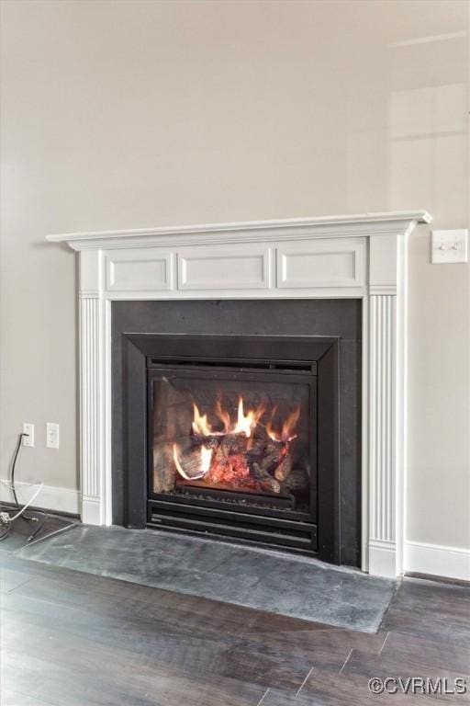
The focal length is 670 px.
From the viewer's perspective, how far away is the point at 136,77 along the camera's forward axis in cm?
293

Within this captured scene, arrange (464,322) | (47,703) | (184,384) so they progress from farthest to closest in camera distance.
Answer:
(184,384)
(464,322)
(47,703)

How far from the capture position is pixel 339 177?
2.54 m

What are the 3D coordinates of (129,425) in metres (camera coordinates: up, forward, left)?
(-0.32, 2.97, 0.47)

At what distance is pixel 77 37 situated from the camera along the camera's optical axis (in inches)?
120

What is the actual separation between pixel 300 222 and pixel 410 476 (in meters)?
1.02

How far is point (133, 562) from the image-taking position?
2.58 metres

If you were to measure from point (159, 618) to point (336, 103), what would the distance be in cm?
194

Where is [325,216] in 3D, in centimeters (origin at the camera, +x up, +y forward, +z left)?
(51, 251, -34)

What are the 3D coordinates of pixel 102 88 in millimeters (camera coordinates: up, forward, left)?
(1191, 3010, 599)

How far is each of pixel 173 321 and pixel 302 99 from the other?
103cm

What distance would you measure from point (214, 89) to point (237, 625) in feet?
6.73

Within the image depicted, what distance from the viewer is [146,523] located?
9.70 ft

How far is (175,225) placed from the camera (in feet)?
9.38

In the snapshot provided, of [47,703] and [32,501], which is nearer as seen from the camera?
[47,703]

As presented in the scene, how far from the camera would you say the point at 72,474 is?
126 inches

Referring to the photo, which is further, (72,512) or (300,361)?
(72,512)

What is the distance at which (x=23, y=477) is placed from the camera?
11.0ft

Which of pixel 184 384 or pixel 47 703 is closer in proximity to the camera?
pixel 47 703

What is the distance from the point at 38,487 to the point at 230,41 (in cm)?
222

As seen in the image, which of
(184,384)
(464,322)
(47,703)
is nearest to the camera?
(47,703)

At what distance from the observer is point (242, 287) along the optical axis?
2664mm

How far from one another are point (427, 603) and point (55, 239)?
2.16 m
